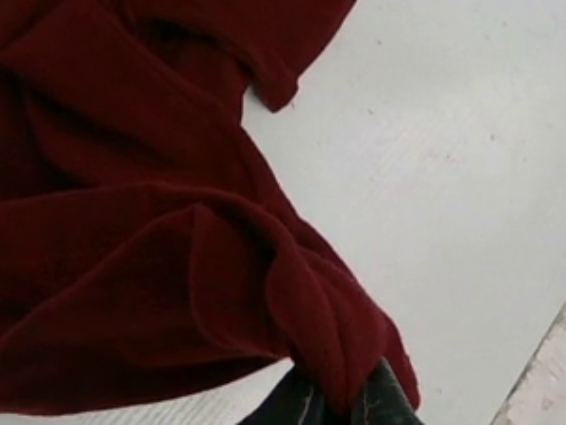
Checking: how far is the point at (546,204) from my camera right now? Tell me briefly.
Looking through the camera, the point at (546,204) is about 44.1 cm away.

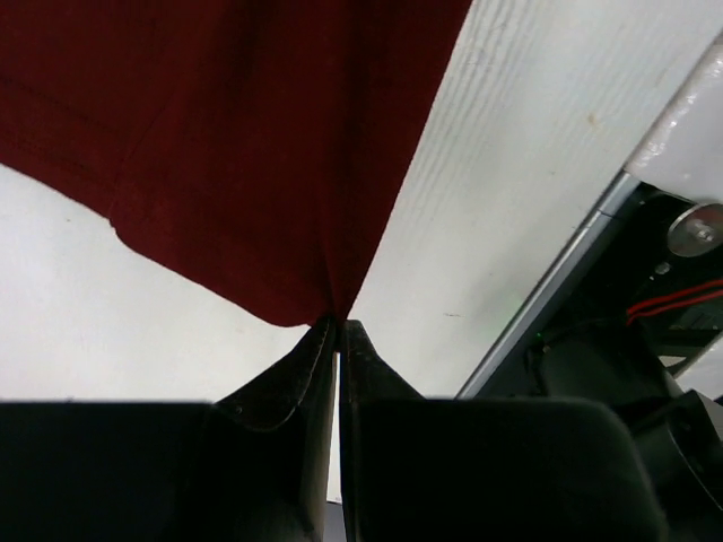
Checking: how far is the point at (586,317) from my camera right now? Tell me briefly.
Looking through the camera, the point at (586,317) is about 24.4 cm away.

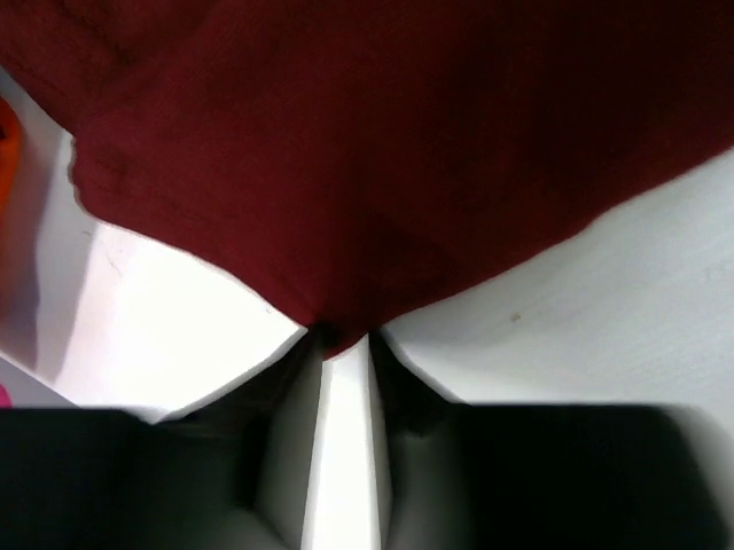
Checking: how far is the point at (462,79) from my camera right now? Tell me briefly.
Looking through the camera, the point at (462,79) is about 8.8 cm away.

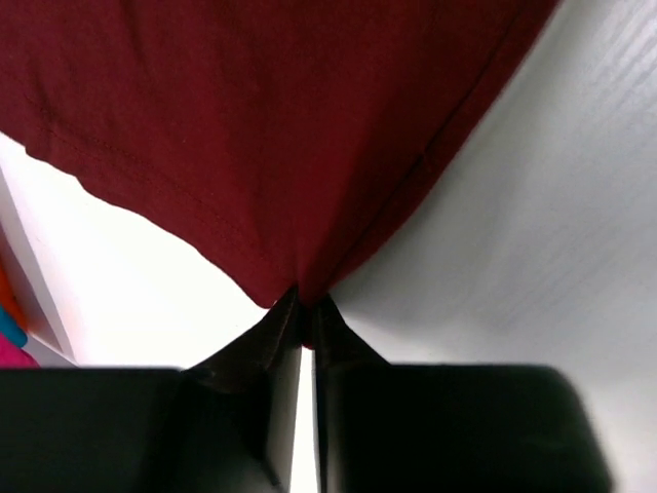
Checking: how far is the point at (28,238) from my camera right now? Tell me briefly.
Looking through the camera, the point at (28,238) is about 24.3 cm away.

